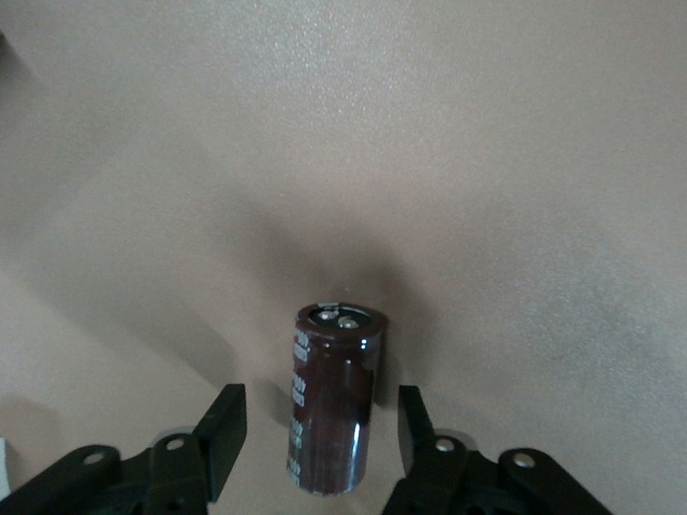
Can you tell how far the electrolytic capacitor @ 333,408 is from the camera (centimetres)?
13.9 centimetres
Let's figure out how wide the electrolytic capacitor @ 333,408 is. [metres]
0.028 metres
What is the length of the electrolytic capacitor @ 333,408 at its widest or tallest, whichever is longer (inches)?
2.6 inches
